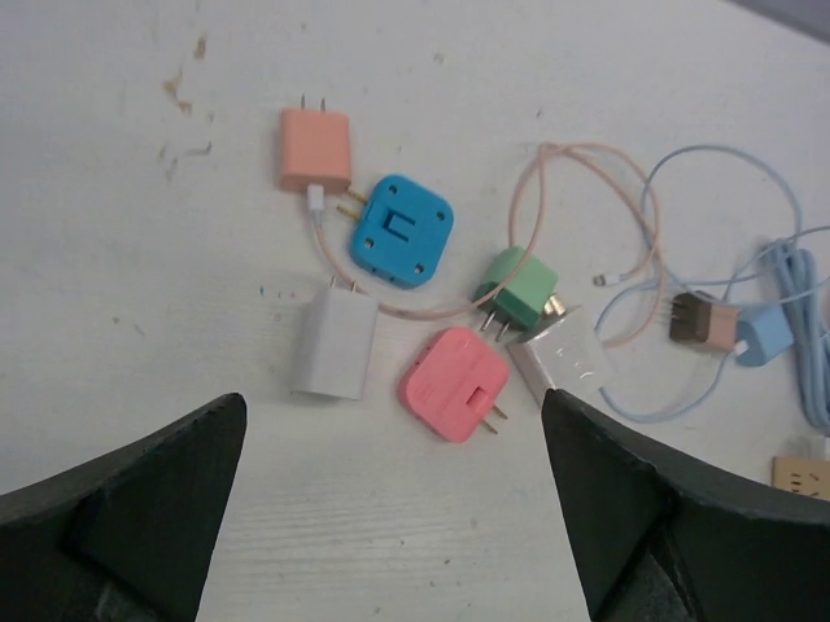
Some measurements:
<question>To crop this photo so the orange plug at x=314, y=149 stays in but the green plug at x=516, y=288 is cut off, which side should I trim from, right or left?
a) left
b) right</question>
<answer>b) right</answer>
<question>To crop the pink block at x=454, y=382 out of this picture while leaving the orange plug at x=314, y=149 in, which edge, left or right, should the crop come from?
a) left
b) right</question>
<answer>b) right</answer>
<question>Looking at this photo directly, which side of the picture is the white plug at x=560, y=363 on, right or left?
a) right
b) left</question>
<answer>a) right</answer>
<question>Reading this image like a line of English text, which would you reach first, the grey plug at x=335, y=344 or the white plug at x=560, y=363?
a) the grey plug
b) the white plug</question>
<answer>a) the grey plug</answer>
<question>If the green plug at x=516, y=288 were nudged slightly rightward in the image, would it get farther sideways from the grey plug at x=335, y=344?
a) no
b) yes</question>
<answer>b) yes</answer>
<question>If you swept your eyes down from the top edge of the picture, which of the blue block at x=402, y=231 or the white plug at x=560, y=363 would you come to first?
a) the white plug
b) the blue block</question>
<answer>b) the blue block</answer>
